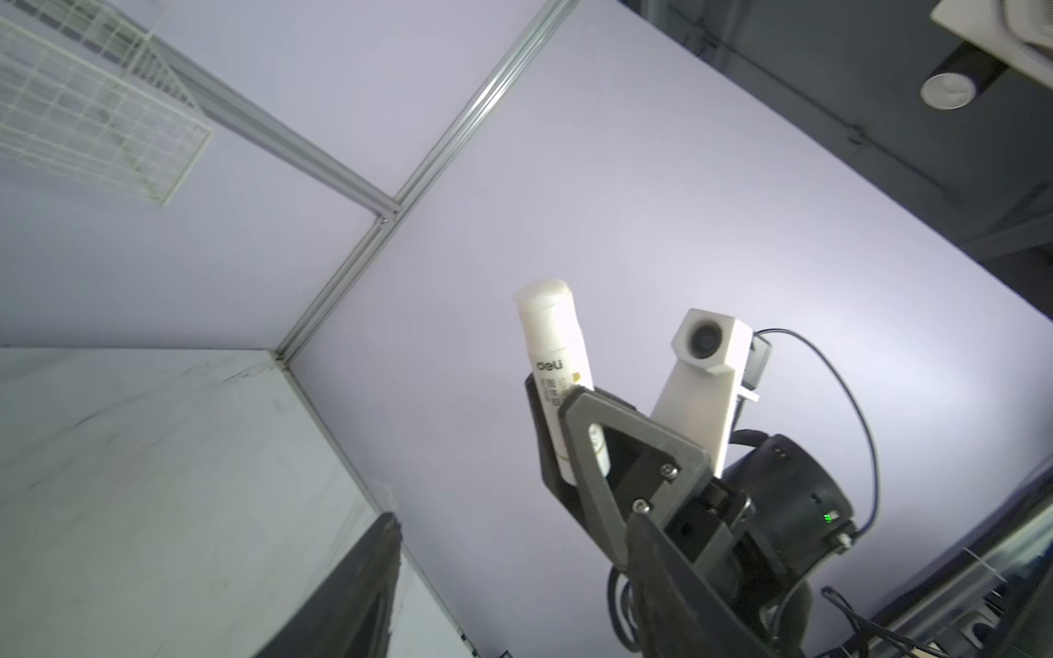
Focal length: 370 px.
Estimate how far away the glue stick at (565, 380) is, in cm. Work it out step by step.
True span: about 2.5 cm
Opposite edges: (537, 387), (591, 374)
Span in pixels = sqrt((591 - 537)^2 + (387 - 374)^2) = 56 px
Depth = focal length * true span / span in pixels = 370 * 2.5 / 56 = 16.5 cm
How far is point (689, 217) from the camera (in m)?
0.630
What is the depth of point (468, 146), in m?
0.759
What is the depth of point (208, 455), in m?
0.529
